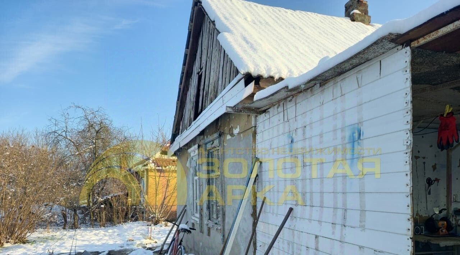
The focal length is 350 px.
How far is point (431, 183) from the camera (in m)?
5.641
